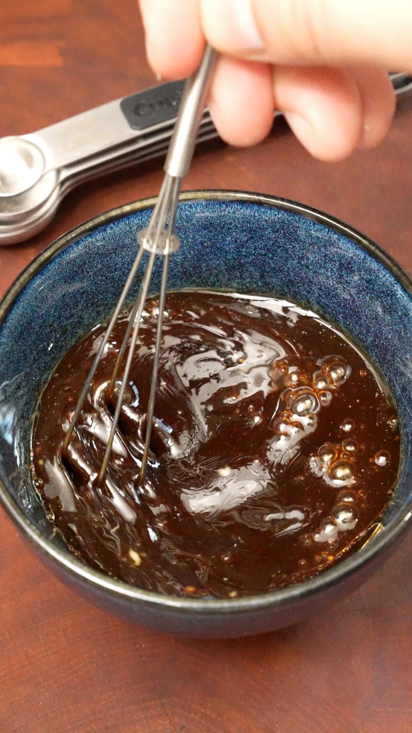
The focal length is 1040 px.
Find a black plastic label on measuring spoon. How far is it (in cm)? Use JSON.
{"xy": [152, 106], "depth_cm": 37.6}
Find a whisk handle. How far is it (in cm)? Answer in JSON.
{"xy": [190, 117], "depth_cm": 24.1}
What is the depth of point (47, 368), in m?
0.31
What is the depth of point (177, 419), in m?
0.31
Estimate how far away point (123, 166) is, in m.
0.38
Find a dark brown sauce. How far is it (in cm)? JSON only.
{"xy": [219, 449], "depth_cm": 30.3}
